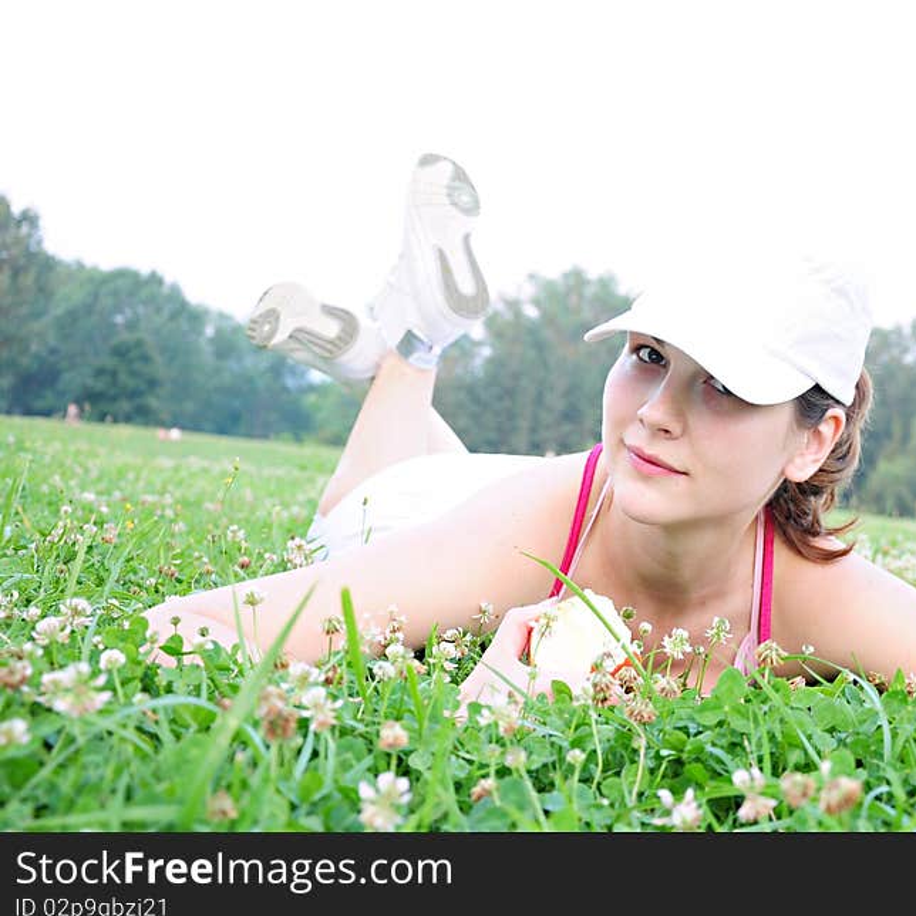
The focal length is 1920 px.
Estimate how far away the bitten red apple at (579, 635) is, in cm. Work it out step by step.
Endpoints: (531, 635), (629, 634)
Physical size: about 9.5 cm
Apparent size = sqrt((629 - 531)^2 + (635 - 634)^2) = 98 px
Depth = focal length * physical size / apparent size = 1920 * 9.5 / 98 = 186.1 cm
